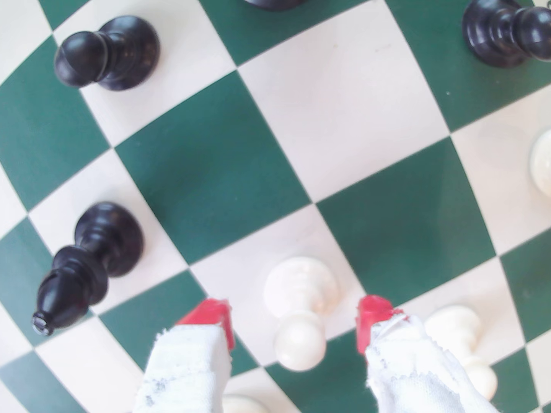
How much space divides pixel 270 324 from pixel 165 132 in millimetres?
59

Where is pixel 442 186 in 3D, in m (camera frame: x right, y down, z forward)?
(0.041, -0.005, 0.111)

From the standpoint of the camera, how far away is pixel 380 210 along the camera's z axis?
4.49 inches

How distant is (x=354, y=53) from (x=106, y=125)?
6.3 cm

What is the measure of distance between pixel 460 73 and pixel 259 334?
0.287ft

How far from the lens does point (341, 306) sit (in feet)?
0.406

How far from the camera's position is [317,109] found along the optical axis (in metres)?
0.106

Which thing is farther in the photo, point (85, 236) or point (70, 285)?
point (85, 236)

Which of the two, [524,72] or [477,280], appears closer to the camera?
[524,72]

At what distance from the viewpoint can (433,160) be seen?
0.357ft

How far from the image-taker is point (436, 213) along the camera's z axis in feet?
0.372

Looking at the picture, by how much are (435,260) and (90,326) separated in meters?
0.103

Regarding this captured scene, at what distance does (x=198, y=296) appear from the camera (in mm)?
125

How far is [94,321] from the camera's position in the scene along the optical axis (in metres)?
0.131

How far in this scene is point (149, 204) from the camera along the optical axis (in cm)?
11.7

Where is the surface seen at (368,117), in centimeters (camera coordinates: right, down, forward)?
(2.1, -2.1, 10.6)

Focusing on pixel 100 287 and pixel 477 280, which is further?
pixel 477 280

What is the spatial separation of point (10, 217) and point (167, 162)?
0.057 metres

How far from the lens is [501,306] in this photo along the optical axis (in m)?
0.122

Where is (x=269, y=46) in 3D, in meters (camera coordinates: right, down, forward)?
(-0.002, -0.036, 0.102)

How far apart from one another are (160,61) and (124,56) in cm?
1.2
